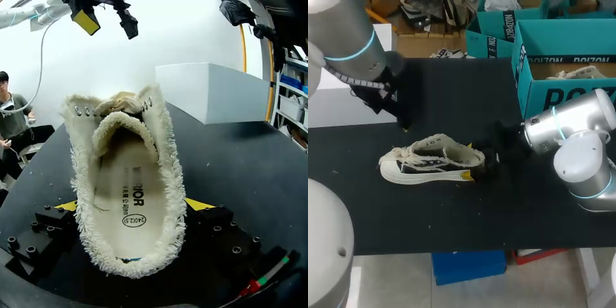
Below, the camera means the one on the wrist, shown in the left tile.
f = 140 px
Judging from the image, how far is the spot at 227,153 from the cream insole at pixel 125,193? Answer in inches. A rough figure will do.
Answer:
About 7 inches apart.
between the spot at 81,52 and the cream insole at pixel 125,193 which is further from camera
Answer:
The spot at 81,52, it's more distant.
How far away from the viewer does the spot at 97,71 sit? Answer in inches. A rough figure will do.
Answer:
About 46 inches from the camera.
